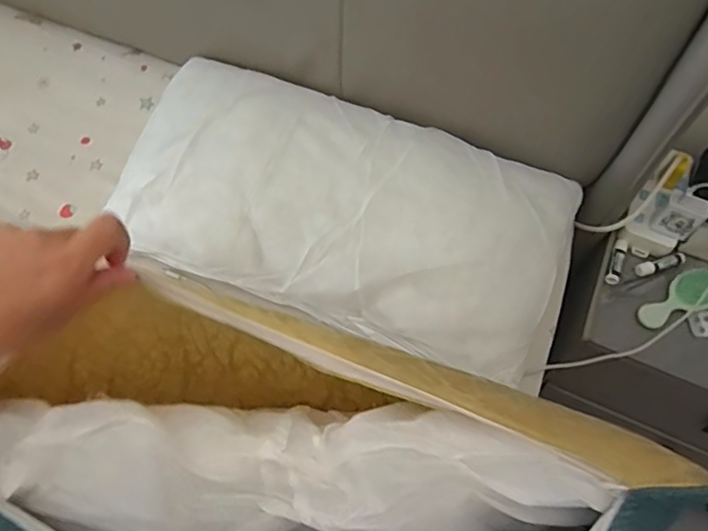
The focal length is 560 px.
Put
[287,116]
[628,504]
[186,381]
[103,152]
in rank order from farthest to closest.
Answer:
[103,152] → [287,116] → [186,381] → [628,504]

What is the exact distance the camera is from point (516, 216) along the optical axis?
0.63 meters

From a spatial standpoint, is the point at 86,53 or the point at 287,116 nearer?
the point at 287,116

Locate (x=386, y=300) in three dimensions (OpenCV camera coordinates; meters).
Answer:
(0.035, 0.038, 0.600)

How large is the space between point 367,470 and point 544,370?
405 mm

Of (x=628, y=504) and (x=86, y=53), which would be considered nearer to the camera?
(x=628, y=504)

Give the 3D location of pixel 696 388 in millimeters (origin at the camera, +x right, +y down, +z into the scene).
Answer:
(425, 153, 693)

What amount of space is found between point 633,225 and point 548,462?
55.0 cm

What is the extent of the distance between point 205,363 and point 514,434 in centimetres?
23.4

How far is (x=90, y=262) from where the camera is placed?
1.041ft

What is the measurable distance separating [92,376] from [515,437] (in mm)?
295

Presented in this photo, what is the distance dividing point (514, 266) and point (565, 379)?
0.24 meters

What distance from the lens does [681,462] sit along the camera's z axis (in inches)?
12.29

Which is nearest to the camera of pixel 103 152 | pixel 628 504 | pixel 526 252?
pixel 628 504

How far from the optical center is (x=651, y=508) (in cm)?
29.8

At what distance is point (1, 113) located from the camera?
81.5cm

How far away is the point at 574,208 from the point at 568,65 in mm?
167

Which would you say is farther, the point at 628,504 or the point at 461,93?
the point at 461,93

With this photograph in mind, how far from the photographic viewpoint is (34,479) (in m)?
0.32

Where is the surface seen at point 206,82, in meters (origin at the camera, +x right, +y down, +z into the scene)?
(-0.187, -0.233, 0.708)

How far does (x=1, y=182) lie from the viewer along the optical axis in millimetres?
763

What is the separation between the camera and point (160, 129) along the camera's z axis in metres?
0.71

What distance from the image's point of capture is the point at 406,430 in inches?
12.76
